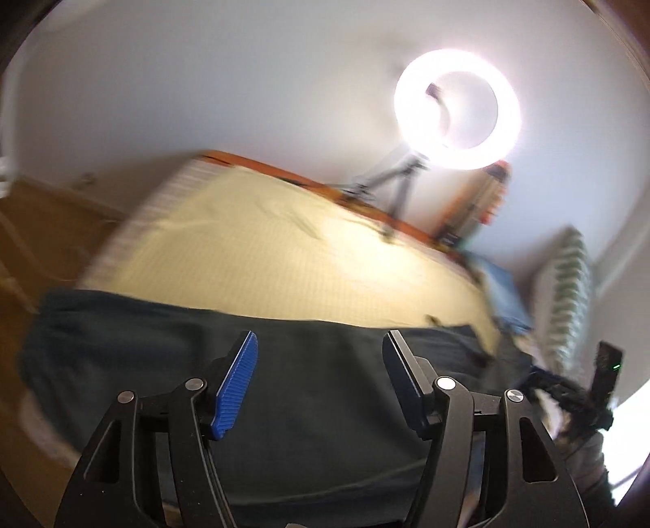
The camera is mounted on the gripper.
The point at (142,307) appears at a camera distance of 8.1 inches.
From where the picture was taken, the point at (308,367) is about 9.7 inches away.
The real-world distance between the point at (316,247) and the point at (484,126) is approximately 20.4 inches.
The point at (484,126) is at a depth of 17.5 inches.
Of the point at (379,167) and the point at (469,329), the one nearer the lens is the point at (469,329).
The distance between the lens and the point at (499,150) is 15.8 inches.
The distance from the camera to the point at (316,247) is 15.6 inches.
The point at (142,307) and the point at (308,367) are 7.3 inches apart.
